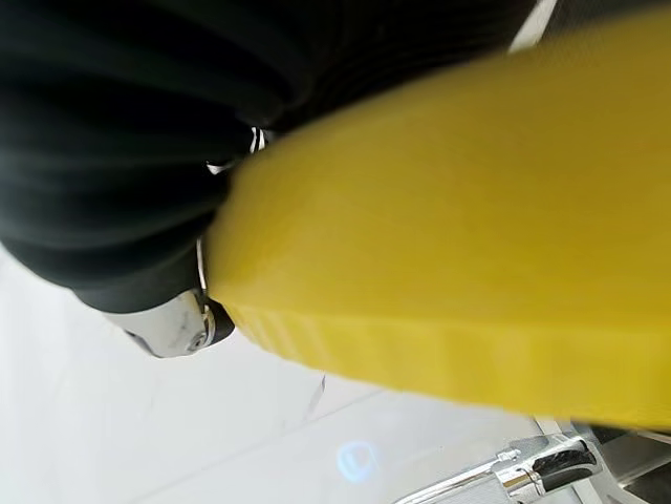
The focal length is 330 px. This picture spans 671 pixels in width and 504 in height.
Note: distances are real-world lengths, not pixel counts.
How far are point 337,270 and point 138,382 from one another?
0.726m

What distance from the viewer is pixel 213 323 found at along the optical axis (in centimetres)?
9.9

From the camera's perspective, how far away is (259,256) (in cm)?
7.2

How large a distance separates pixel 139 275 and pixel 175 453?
0.670m

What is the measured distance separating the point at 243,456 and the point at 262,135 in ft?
2.061

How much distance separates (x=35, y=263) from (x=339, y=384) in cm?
55.7

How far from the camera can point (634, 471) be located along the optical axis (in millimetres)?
329

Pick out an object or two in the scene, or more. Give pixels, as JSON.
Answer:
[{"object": "plate", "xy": [461, 242]}]

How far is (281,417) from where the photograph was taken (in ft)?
1.900

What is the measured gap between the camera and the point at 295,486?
1.801ft

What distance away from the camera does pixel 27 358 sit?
719 millimetres

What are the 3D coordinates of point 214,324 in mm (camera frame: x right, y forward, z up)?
(-32, 100, -17)

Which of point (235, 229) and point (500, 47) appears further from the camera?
point (235, 229)

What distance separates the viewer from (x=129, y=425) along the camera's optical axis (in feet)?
2.081

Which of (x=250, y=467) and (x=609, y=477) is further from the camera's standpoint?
(x=250, y=467)

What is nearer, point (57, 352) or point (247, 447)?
point (247, 447)

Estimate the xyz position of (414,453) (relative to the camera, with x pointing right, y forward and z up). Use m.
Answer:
(0.148, 0.525, -0.290)

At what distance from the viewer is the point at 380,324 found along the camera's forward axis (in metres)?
0.062
